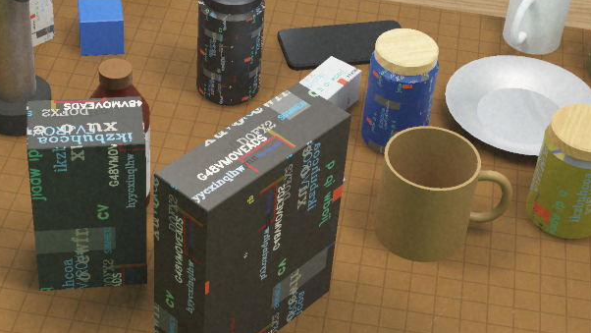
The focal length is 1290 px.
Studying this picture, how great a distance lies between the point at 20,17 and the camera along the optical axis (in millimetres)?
1253

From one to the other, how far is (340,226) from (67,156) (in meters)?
0.311

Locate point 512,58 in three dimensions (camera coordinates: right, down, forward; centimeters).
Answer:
(24.7, -12.3, 145.9)

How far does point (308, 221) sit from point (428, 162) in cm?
21.6

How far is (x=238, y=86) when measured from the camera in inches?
53.95

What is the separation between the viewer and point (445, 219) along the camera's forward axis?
120.2 cm

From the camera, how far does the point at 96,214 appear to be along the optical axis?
112.3cm

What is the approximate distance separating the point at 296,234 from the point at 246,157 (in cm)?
11.2

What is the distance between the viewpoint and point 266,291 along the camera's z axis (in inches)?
43.39

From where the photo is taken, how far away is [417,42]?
1295mm

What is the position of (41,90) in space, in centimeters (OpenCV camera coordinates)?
(-26.3, -7.8, 133.5)

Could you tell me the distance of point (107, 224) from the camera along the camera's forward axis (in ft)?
3.716

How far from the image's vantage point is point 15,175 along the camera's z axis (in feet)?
4.227

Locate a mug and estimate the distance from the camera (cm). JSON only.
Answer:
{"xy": [425, 210], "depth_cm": 119.2}
